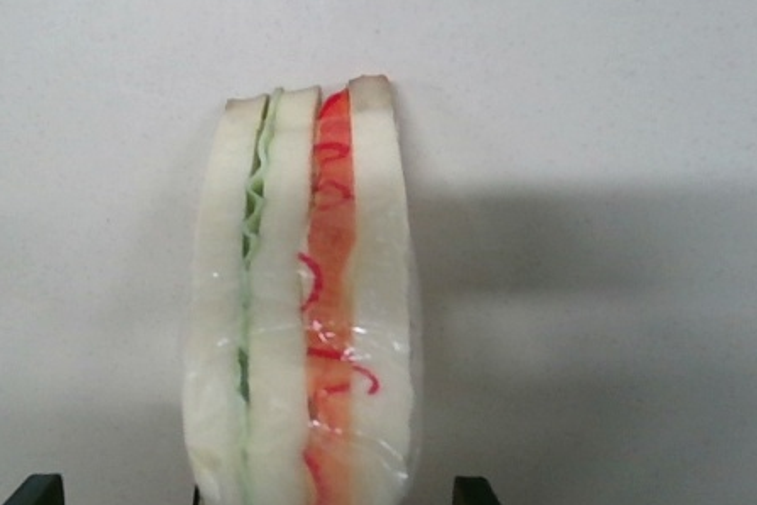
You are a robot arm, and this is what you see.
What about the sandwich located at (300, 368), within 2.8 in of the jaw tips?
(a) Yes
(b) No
a
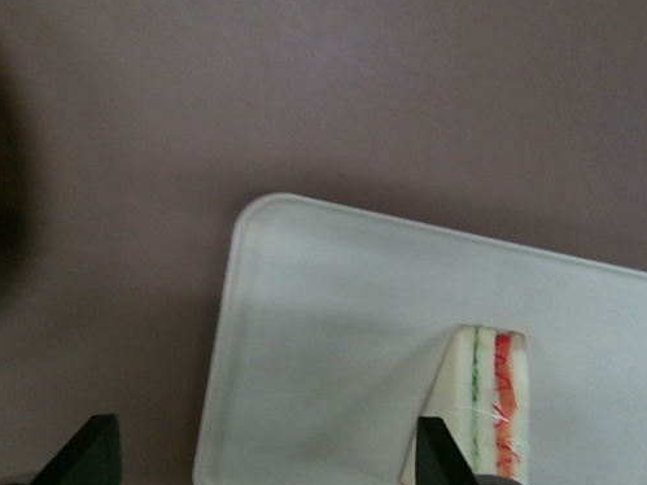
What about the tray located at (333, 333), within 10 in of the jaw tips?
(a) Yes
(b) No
a
